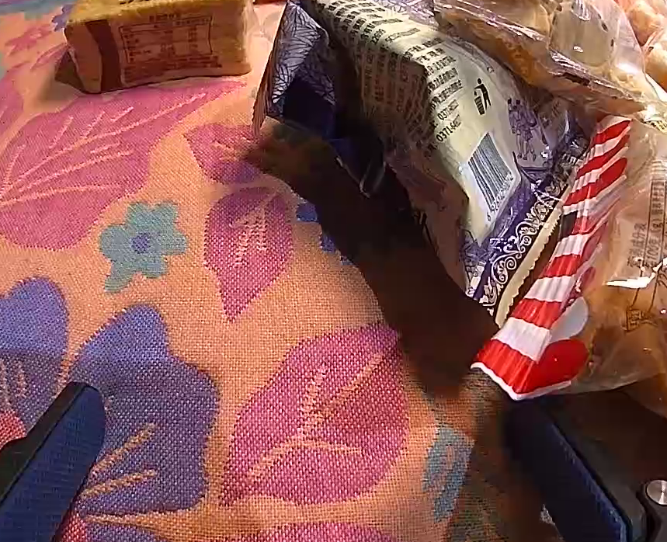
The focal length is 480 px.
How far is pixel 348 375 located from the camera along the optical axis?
115mm

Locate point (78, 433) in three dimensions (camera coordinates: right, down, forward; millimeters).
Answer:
(-55, 36, 90)

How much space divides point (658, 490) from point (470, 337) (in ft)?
0.214

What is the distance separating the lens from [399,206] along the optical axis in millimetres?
144

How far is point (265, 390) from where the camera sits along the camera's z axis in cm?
11.1

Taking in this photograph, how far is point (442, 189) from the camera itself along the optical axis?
0.105 m

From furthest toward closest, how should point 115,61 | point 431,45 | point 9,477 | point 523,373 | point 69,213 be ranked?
1. point 115,61
2. point 69,213
3. point 431,45
4. point 523,373
5. point 9,477

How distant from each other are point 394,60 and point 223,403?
91mm

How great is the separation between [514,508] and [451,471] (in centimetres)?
1.9

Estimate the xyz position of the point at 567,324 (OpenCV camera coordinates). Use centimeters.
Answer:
(4.5, 1.1, 8.5)

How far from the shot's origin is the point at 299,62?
0.115 metres

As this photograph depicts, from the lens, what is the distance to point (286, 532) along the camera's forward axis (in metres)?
0.093

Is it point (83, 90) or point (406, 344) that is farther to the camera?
point (83, 90)

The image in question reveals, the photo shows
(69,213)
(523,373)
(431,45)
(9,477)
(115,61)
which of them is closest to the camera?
(9,477)

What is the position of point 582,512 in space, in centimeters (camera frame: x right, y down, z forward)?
(4.8, 4.6, 7.4)

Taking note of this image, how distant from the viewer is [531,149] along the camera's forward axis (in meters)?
0.131

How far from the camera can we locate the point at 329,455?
104mm

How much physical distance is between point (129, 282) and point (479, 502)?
0.350 ft

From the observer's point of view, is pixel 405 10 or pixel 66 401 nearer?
pixel 66 401

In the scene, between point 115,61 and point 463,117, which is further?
point 115,61

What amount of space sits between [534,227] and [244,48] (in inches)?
5.01

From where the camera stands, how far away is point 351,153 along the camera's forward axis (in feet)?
0.421
